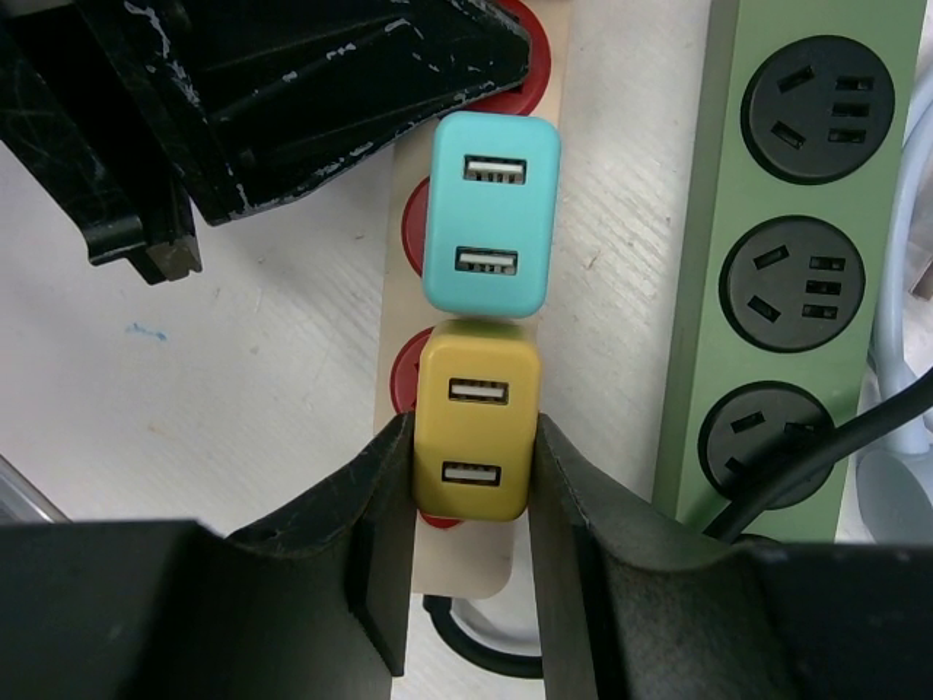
Assuming the axes x right, y down, z forward, what is the location of the green socket strip in millimetres relative to the camera?
85, -72, 146
